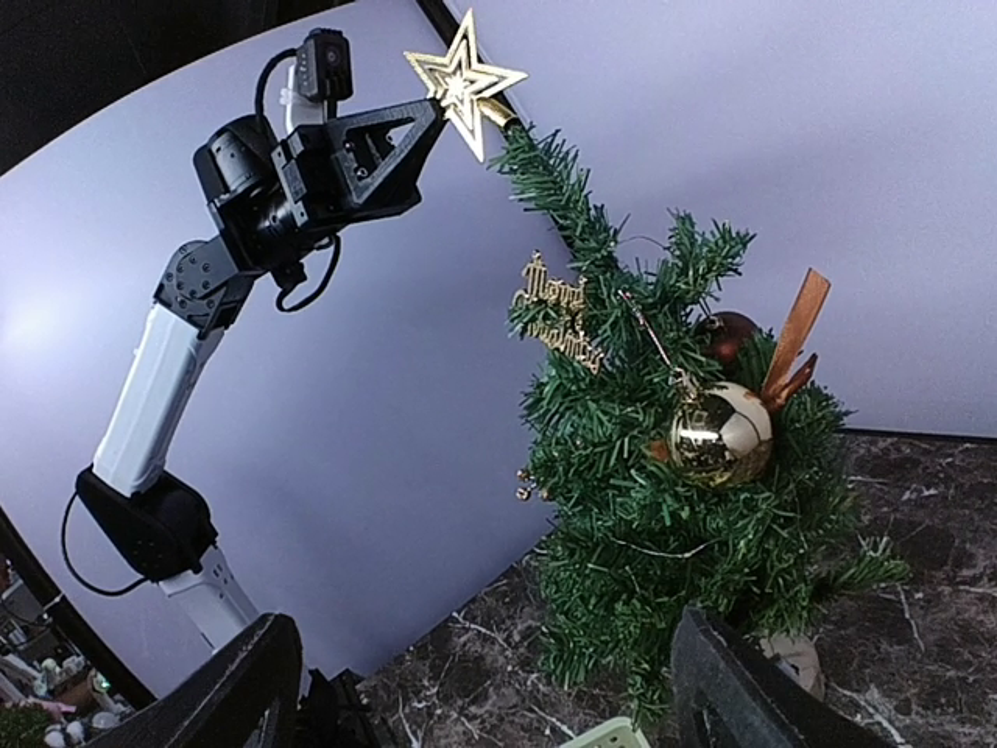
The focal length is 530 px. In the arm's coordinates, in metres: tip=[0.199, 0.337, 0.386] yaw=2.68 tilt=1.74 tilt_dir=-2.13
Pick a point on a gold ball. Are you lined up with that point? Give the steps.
Gold ball: at (722, 432)
Spot straight below the gripper: below the image
Error right in the image ≈ 0.084 m
Error up in the image ≈ 0.113 m
Image right, in the arm's axes = (cos(yaw), sin(yaw)) = (cos(2.68), sin(2.68)) = (-0.895, 0.445)
Image up, in the arm's axes = (-sin(yaw), cos(yaw)) = (-0.445, -0.895)
Move = error right × image right + error up × image up = 0.084 × (-0.895, 0.445) + 0.113 × (-0.445, -0.895) = (-0.125, -0.064) m
New position = tip + move = (0.199, 0.337) + (-0.125, -0.064) = (0.074, 0.273) m
Length of the move = √((-0.125)² + (-0.064)²) = 0.140 m
Lined up (within 0.02 m)? 0.140 ≥ 0.02, so no
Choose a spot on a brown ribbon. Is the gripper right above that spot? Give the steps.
Brown ribbon: at (798, 332)
Spot straight below the gripper: below the image
Error right in the image ≈ 0.147 m
Error up in the image ≈ 0.141 m
Image right, in the arm's axes = (cos(yaw), sin(yaw)) = (cos(2.68), sin(2.68)) = (-0.895, 0.445)
Image up, in the arm's axes = (-sin(yaw), cos(yaw)) = (-0.445, -0.895)
Move = error right × image right + error up × image up = 0.147 × (-0.895, 0.445) + 0.141 × (-0.445, -0.895) = (-0.194, -0.061) m
New position = tip + move = (0.199, 0.337) + (-0.194, -0.061) = (0.005, 0.276) m
Length of the move = √((-0.194)² + (-0.061)²) = 0.203 m
Lined up (within 0.02 m)? 0.203 ≥ 0.02, so no
